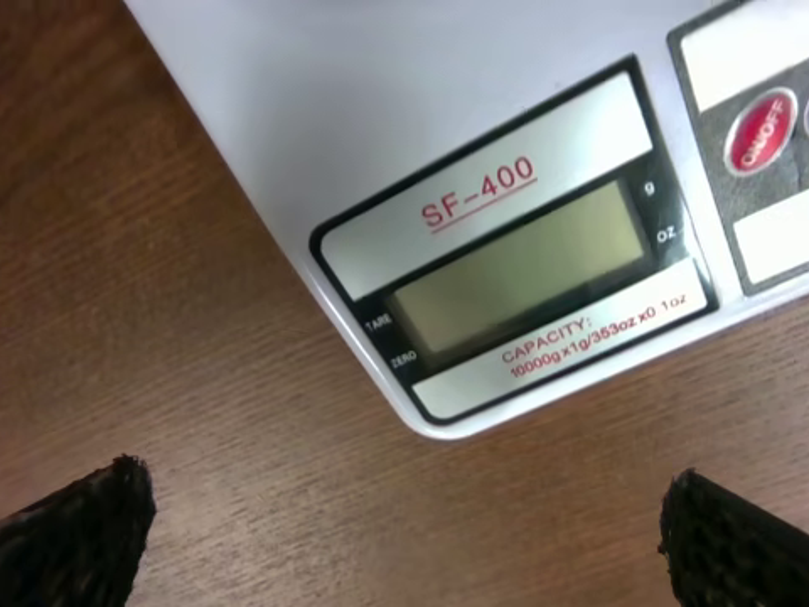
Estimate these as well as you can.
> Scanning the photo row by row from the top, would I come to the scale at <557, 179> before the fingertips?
yes
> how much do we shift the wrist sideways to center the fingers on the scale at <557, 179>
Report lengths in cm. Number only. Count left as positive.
-2.7
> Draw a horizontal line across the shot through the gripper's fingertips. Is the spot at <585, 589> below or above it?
below
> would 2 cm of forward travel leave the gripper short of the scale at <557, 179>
yes
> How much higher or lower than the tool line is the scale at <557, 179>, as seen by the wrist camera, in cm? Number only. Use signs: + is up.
4.8
